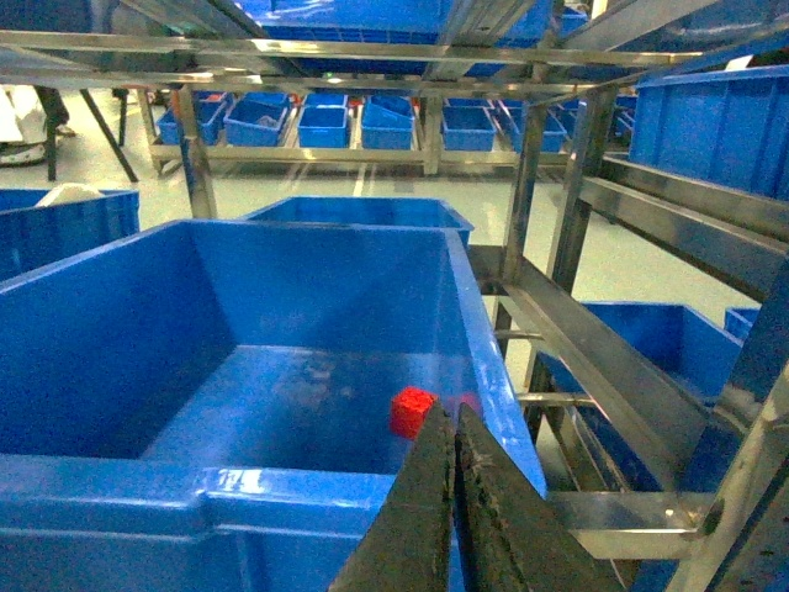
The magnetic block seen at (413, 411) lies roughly 15.0in from the fingertips.
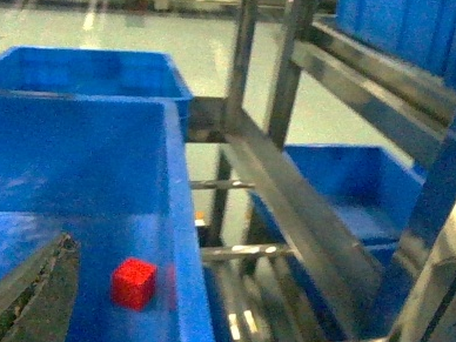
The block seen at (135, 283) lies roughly 15.9in from the fingertips.
